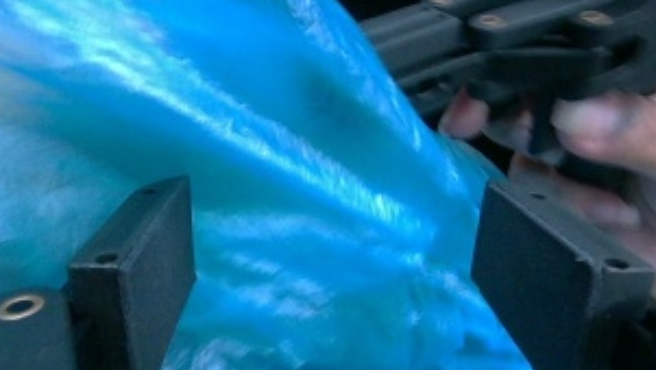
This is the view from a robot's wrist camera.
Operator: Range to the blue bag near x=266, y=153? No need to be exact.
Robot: ~0.12 m
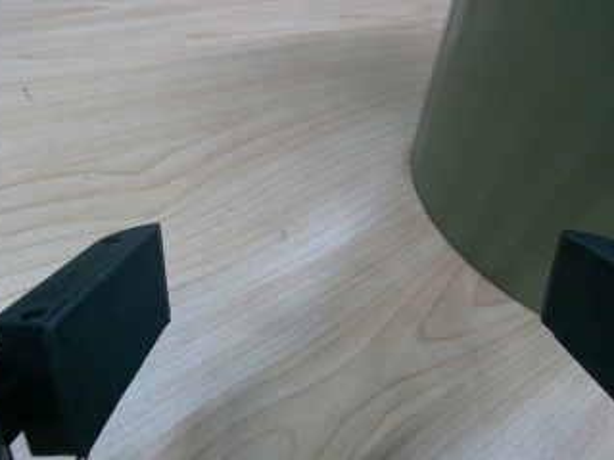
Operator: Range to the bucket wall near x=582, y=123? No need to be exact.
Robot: ~0.11 m
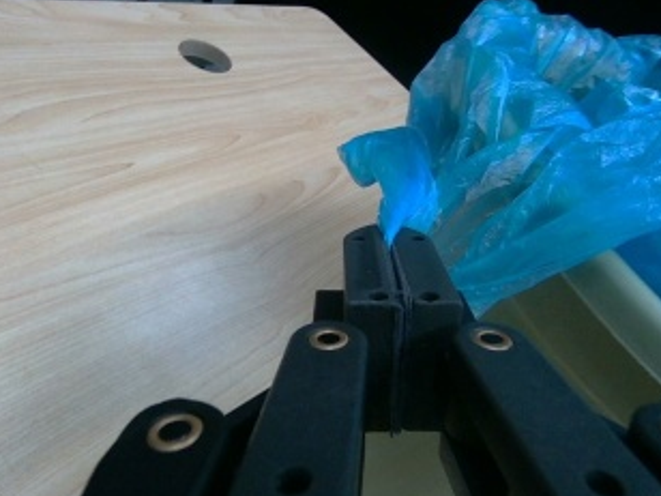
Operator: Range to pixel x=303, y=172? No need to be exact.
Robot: ~0.40 m
